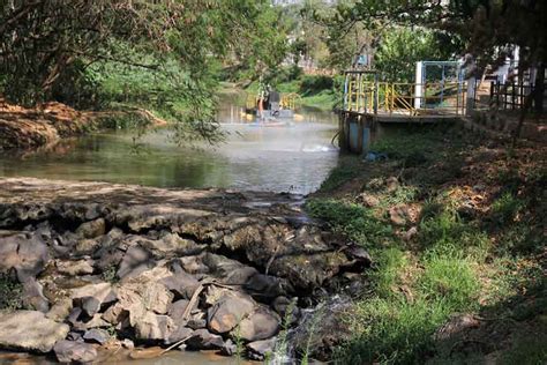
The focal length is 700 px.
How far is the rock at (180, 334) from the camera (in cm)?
882.8
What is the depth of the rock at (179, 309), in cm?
935.2
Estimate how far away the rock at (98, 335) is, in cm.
879.7
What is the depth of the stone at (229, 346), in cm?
860.2
